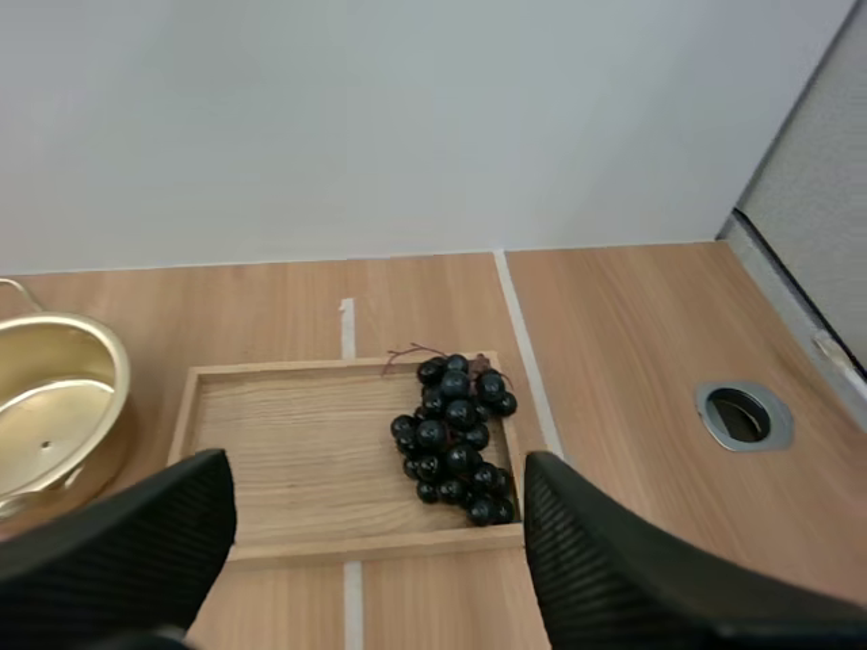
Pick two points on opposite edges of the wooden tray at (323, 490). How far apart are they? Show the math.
Real size ≈ 16.0 cm
Edges: (338, 360), (349, 558)
Size in the image = √((349 - 338)² + (558 - 360)²) = 198 px
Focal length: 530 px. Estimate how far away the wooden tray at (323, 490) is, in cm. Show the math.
Depth = focal length · real size / size in the image = 530 · 16.0 / 198 = 42.8 cm
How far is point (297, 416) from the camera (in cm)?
43.1
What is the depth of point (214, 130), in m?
0.44
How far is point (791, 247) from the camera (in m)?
0.52
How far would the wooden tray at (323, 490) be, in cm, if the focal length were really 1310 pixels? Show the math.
Depth = focal length · real size / size in the image = 1310 · 16.0 / 198 = 105.9 cm
